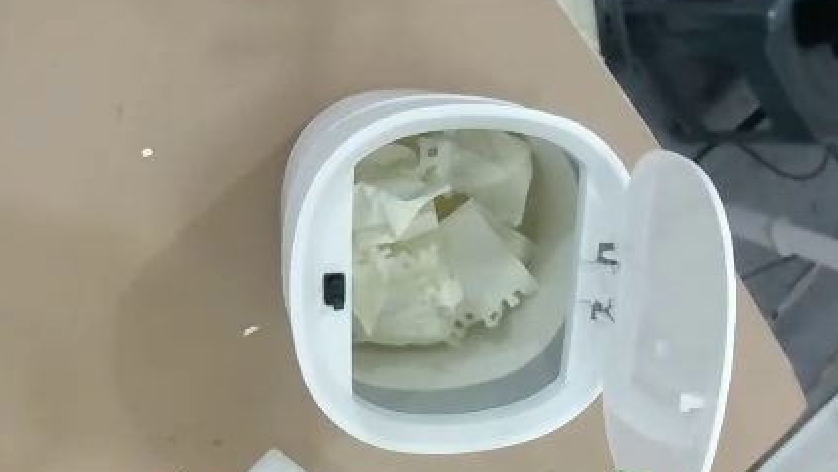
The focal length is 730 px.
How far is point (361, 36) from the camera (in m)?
0.34
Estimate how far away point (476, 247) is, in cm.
33.7
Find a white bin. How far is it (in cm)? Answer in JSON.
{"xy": [480, 387], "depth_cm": 32.3}
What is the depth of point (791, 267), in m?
1.57
